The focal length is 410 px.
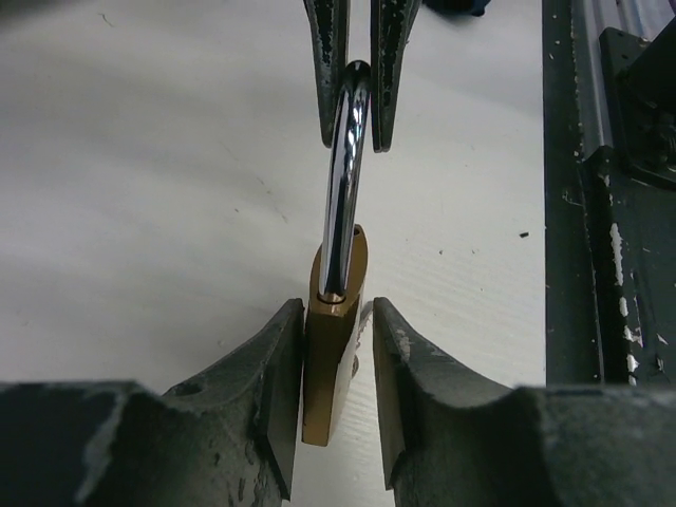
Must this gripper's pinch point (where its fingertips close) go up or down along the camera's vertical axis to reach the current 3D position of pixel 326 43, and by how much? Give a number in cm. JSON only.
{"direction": "up", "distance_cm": 7.0}

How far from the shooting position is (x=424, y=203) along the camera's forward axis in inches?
9.53

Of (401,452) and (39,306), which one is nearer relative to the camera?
(401,452)

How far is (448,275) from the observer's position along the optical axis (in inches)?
8.64

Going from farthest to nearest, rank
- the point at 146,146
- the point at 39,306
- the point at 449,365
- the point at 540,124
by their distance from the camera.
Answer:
1. the point at 540,124
2. the point at 146,146
3. the point at 39,306
4. the point at 449,365

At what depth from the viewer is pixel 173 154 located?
0.223 metres

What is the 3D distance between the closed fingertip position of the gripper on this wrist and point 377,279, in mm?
63

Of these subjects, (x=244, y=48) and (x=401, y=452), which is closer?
(x=401, y=452)

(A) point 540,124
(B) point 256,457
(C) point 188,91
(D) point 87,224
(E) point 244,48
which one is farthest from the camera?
(A) point 540,124

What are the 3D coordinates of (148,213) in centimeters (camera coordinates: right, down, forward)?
(-9.6, -1.9, 20.2)

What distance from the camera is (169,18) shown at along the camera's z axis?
0.281 metres

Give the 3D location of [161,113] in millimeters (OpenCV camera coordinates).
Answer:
(-106, -80, 236)

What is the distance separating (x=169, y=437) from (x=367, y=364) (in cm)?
15.2

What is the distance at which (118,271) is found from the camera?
0.184m

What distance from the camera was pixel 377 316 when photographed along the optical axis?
12.3 centimetres

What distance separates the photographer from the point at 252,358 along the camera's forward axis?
0.295ft

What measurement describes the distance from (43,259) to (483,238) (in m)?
0.221

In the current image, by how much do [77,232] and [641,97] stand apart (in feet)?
1.313

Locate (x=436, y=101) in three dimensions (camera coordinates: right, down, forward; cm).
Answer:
(6.6, -10.8, 29.4)

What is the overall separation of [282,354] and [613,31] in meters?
0.462

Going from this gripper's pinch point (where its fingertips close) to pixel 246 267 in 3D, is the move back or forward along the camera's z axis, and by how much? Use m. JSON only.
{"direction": "forward", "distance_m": 0.048}

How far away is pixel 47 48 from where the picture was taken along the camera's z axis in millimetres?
244

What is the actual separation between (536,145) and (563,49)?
186 mm

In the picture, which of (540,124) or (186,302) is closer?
(186,302)

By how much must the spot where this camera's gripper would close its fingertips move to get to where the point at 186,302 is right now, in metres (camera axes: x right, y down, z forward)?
(-0.068, 0.003, 0.034)

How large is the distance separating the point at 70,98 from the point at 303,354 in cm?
21.2

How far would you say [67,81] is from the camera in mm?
234
